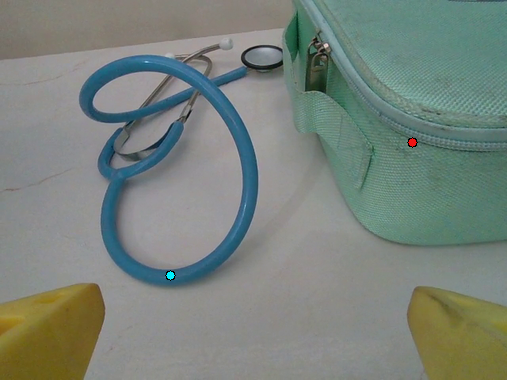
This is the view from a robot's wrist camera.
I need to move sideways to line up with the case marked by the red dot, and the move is 6.5 centimeters to the right.
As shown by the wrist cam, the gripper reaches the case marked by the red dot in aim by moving up.
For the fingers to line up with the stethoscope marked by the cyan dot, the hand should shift 4.7 centimeters to the left.
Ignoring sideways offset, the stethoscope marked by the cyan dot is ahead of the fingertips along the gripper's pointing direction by 6.3 centimeters.
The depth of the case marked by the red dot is 12.9 centimeters.
